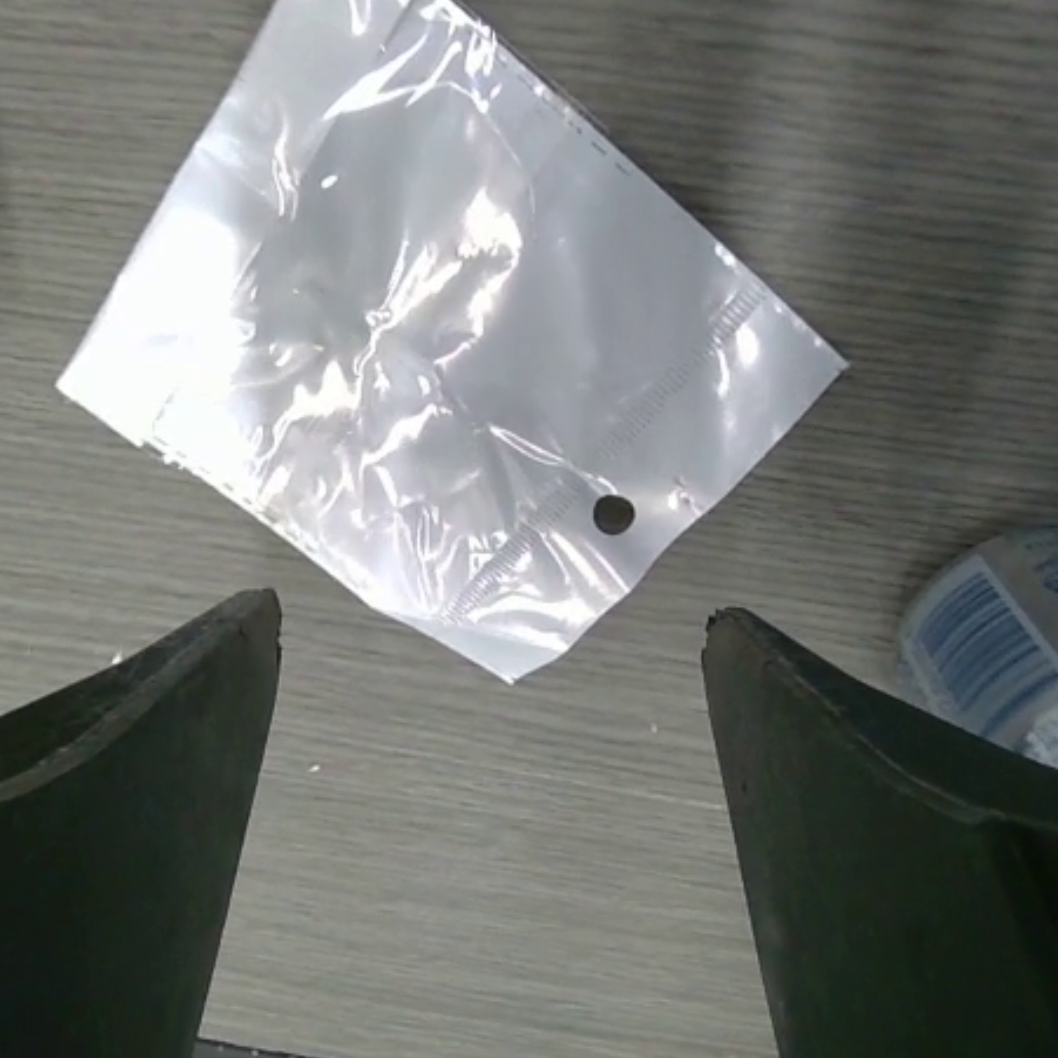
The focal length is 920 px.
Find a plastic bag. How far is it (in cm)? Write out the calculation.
Pixel: (411, 315)
Edge pixels: (199, 143), (666, 546)
Apparent span = √((666 - 199)² + (546 - 143)²) = 617 px
Actual span ≈ 10.7 cm
Distance = focal length × actual span / apparent span = 920 × 10.7 / 617 = 16.0 cm
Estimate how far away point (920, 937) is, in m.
0.07
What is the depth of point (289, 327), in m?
0.16
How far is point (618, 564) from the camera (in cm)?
17.5
